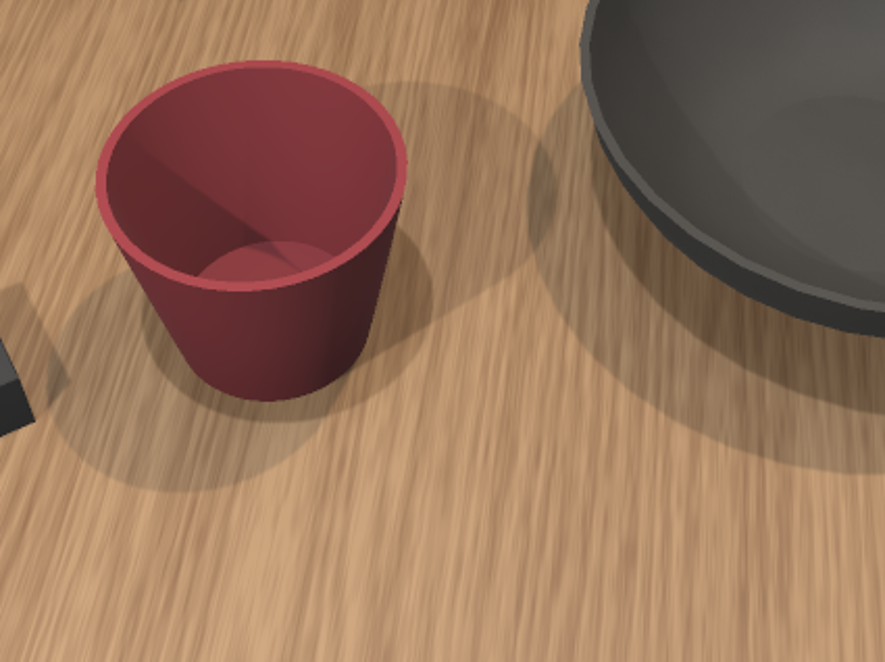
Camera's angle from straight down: 36°
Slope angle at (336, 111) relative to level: 80°
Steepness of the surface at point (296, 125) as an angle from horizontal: 80°
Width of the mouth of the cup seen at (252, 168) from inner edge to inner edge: 76 mm
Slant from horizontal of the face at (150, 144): 80°
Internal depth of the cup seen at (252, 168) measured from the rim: 63 mm
